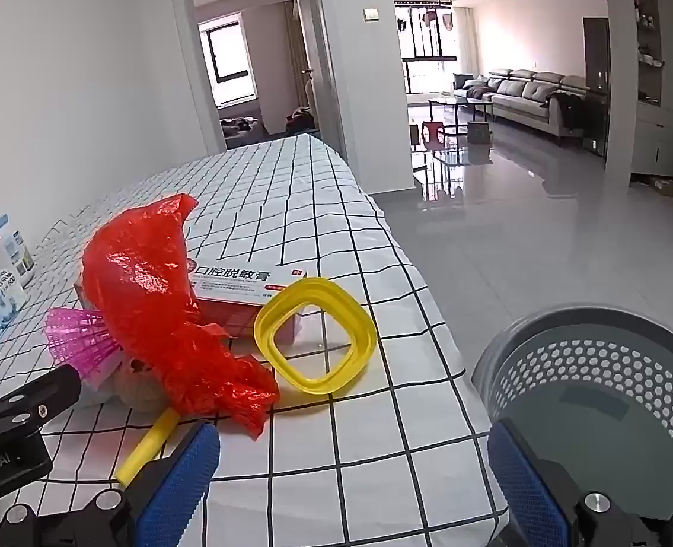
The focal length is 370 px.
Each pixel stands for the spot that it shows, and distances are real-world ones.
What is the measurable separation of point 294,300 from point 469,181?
2.760 metres

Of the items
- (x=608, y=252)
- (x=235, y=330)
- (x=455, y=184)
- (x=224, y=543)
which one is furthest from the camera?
(x=455, y=184)

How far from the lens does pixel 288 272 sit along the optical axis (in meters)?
0.289

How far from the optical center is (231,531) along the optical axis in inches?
5.87

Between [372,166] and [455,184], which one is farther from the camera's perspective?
[455,184]

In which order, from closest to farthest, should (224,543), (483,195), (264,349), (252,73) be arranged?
(224,543) < (264,349) < (483,195) < (252,73)

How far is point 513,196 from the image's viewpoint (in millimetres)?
2380

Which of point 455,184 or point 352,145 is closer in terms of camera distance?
point 352,145

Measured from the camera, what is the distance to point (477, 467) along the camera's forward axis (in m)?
0.163

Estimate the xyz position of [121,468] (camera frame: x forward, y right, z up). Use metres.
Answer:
(0.176, -0.139, -0.115)

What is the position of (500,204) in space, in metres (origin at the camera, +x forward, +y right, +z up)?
(2.251, 1.085, 0.492)

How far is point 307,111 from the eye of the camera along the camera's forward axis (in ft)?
12.611

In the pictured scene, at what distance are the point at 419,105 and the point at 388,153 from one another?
345.3 cm

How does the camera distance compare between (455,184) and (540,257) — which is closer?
(540,257)

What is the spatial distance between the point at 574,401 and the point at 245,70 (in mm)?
6437

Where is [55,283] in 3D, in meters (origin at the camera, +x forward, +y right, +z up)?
(0.509, -0.500, 0.006)

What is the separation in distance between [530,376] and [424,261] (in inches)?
57.83

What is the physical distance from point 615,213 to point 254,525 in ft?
9.316

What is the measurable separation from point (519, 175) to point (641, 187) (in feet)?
4.297

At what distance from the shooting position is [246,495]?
168 millimetres

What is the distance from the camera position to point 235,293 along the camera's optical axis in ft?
0.869

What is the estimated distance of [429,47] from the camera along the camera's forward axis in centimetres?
558.6

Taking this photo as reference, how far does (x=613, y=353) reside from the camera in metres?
0.286
